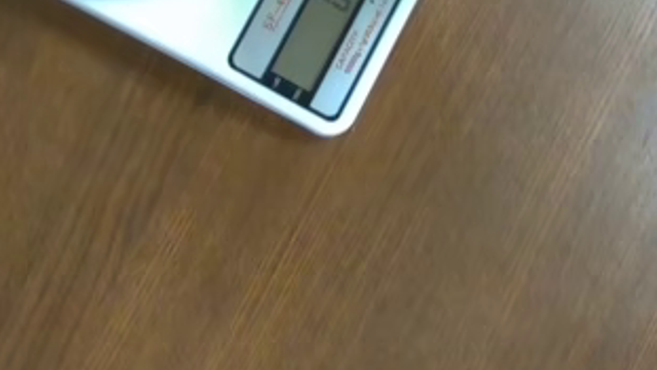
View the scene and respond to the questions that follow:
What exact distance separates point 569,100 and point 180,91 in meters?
0.18

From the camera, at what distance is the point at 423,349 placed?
314mm

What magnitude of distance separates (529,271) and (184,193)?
163mm

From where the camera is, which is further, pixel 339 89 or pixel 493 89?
pixel 493 89

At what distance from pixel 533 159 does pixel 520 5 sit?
75 millimetres

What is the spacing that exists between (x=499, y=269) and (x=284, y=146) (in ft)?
0.38

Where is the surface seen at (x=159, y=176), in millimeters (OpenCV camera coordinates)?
(-78, -4, 314)

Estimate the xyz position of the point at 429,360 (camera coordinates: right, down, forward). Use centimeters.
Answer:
(4.6, 8.0, 31.4)

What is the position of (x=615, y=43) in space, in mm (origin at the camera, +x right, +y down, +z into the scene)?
(138, -68, 335)

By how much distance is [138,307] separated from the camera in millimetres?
308

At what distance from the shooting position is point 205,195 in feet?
1.03

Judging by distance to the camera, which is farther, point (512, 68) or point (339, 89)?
point (512, 68)

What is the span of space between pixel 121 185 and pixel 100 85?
4.8 centimetres

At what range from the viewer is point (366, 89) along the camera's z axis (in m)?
0.31

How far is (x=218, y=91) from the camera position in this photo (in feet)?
1.05

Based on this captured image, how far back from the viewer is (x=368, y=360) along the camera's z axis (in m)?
0.31

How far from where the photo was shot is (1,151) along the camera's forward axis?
31.1cm

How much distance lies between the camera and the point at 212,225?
1.029 ft

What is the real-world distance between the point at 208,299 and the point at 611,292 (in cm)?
18.6

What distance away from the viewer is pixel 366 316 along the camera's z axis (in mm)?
314

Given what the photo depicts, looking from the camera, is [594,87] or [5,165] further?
[594,87]
